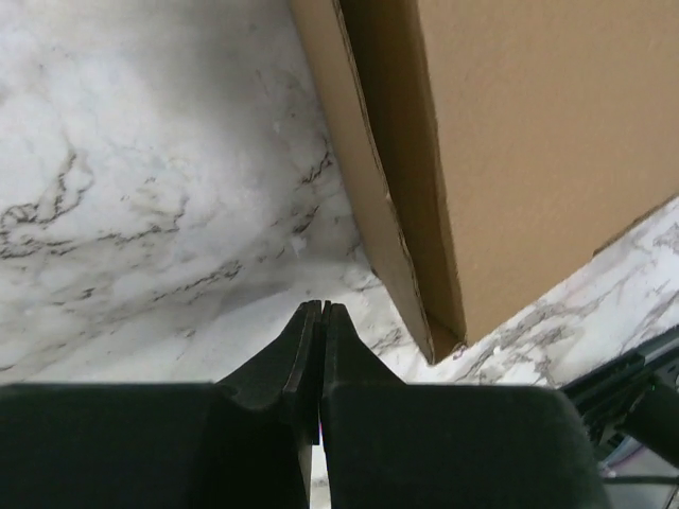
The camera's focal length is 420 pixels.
Are you pointing at the box at (505,129) closely enough that the miss is under 2 inches? True or false? False.
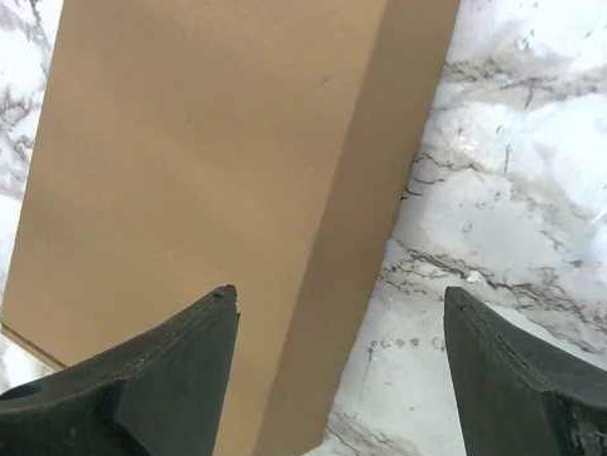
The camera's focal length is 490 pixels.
Are you pointing at the cardboard at (244,77) closely enough that the miss is under 1 inch? True or false? False.
